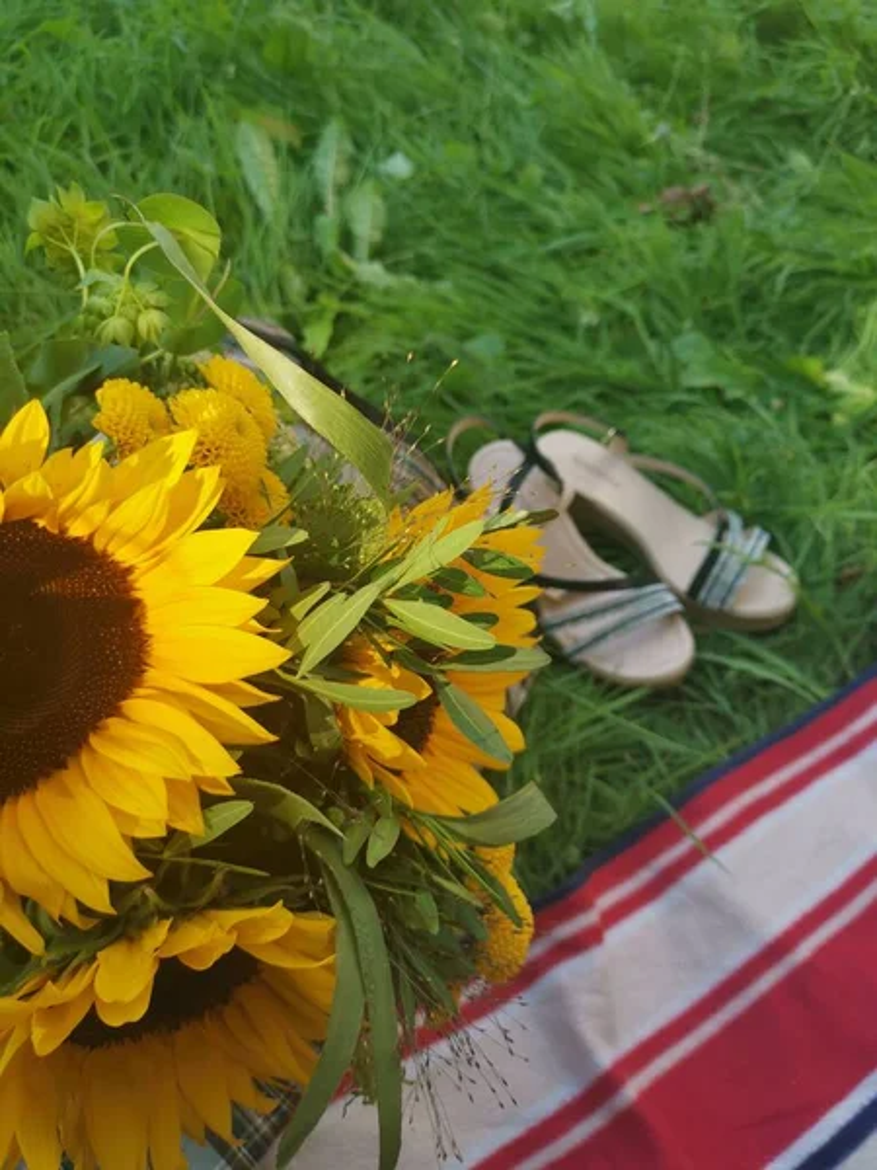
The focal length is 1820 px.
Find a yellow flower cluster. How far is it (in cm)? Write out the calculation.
Pixel: (215, 428)
Edge pixels: (110, 381), (287, 494)
Apparent span = √((287 - 110)² + (494 - 381)²) = 210 px
True span ≈ 8.0 cm
Distance from the camera = focal length × true span / apparent span = 1820 × 8.0 / 210 = 69.3 cm
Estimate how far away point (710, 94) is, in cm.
162.5
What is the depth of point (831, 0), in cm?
167.3
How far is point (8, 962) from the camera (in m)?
0.63
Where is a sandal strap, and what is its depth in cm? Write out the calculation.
Pixel: (614, 617)
Edge pixels: (544, 632), (677, 597)
Apparent span = √((677 - 544)² + (632 - 597)²) = 138 px
True span ≈ 9.2 cm
Distance from the camera = focal length × true span / apparent span = 1820 × 9.2 / 138 = 121.3 cm
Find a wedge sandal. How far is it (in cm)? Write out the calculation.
Pixel: (665, 525)
Edge pixels: (534, 424), (788, 617)
Apparent span = √((788 - 534)² + (617 - 424)²) = 319 px
True span ≈ 22.6 cm
Distance from the camera = focal length × true span / apparent span = 1820 × 22.6 / 319 = 128.9 cm
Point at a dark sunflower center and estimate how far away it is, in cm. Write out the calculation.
Pixel: (174, 1001)
Edge pixels: (71, 1042), (256, 962)
Apparent span = √((256 - 71)² + (1042 - 962)²) = 202 px
True span ≈ 7.2 cm
Distance from the camera = focal length × true span / apparent span = 1820 × 7.2 / 202 = 64.9 cm
